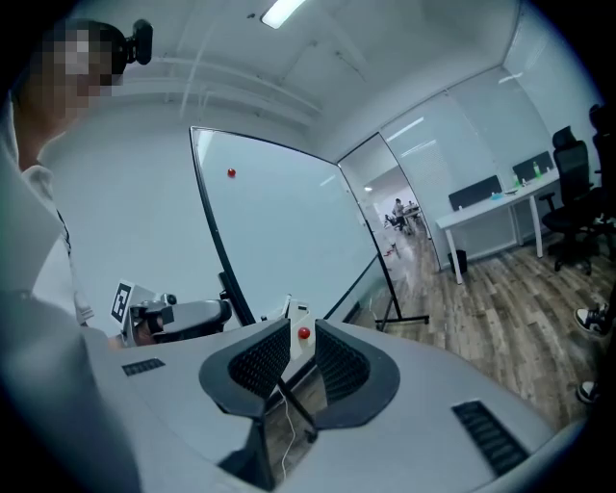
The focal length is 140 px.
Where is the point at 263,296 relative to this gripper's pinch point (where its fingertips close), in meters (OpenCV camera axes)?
(-0.123, 0.102, 0.317)

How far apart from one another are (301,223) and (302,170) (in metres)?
0.382

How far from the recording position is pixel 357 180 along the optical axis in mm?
2508

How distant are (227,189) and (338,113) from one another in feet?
9.430

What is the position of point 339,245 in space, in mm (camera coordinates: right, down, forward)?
(194, -4, 820)

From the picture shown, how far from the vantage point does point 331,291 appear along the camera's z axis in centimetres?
64.1

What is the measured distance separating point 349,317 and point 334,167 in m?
1.813

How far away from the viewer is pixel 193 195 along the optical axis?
3.452ft

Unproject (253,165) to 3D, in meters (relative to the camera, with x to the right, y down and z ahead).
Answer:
(-0.229, -0.356, 0.573)

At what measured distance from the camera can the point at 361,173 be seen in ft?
7.874

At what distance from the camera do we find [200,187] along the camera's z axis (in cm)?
38.1

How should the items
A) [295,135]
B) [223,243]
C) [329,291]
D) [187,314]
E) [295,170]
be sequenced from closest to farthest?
1. [187,314]
2. [223,243]
3. [329,291]
4. [295,170]
5. [295,135]

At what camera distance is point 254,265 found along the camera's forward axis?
1.459 ft

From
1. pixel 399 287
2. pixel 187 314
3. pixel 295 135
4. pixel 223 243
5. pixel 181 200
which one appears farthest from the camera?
pixel 295 135

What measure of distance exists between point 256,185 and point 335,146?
2.510 m

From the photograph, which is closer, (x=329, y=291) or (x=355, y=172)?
(x=329, y=291)

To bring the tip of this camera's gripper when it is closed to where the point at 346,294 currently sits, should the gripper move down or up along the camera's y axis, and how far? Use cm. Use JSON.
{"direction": "down", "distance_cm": 19.7}

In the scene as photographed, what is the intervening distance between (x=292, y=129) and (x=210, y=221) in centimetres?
301.0

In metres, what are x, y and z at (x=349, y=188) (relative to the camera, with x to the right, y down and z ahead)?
(0.410, -0.532, 1.259)

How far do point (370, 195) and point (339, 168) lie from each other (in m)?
1.801

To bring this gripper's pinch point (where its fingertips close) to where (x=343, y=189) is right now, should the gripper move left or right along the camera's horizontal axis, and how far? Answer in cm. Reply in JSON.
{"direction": "right", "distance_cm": 31.8}

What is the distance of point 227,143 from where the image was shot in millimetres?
495

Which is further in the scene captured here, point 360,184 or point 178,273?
point 360,184

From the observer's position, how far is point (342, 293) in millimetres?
685

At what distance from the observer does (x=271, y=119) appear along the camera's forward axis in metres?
2.089

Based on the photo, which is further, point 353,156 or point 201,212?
point 353,156

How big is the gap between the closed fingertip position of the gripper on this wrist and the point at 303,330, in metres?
0.276
